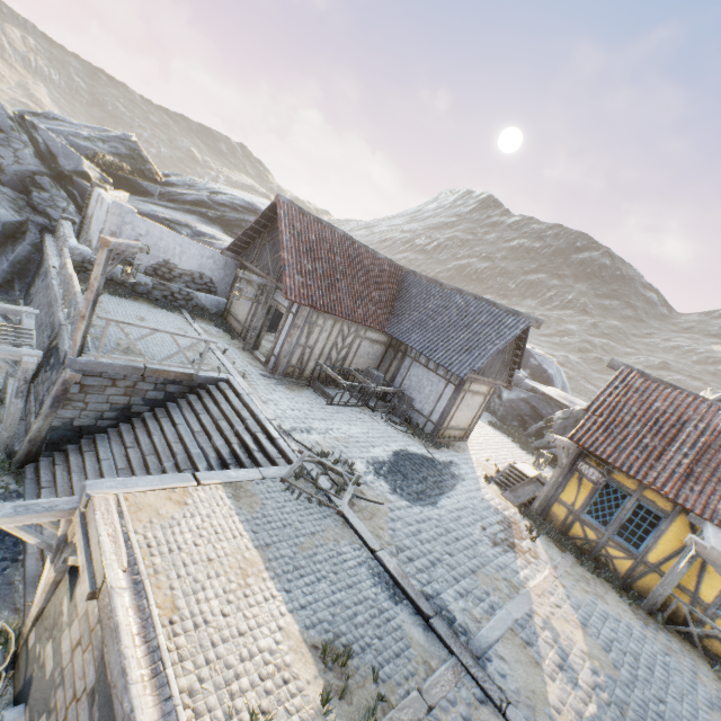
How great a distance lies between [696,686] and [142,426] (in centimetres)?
1437

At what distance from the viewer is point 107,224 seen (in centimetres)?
1411

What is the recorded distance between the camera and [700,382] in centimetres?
6325

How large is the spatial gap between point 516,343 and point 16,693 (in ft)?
53.6

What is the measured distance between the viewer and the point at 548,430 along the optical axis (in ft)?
68.9

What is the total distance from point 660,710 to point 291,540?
740 cm

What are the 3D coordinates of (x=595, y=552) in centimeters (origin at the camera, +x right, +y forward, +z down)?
(696, 1068, 569)

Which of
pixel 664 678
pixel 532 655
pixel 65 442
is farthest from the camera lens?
pixel 65 442

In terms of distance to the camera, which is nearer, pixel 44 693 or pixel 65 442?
pixel 44 693

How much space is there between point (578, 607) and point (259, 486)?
25.8 ft

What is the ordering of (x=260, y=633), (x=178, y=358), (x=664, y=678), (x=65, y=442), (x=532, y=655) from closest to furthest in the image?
(x=260, y=633) < (x=532, y=655) < (x=664, y=678) < (x=65, y=442) < (x=178, y=358)

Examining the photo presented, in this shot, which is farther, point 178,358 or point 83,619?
point 178,358

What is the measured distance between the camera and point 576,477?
11.3m

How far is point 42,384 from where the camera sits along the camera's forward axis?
10148mm

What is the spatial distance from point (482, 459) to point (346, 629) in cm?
1138

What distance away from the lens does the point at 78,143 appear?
22.7m

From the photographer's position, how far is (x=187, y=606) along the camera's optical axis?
462cm

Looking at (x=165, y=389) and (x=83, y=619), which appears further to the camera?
(x=165, y=389)

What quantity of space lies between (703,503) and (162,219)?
27.4 meters

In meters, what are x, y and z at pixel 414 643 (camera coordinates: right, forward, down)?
(0.83, 5.59, 4.39)

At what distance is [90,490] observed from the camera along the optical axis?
554 cm

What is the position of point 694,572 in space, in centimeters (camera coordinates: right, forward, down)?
(859, 927, 546)

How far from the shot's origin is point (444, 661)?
5.54 metres
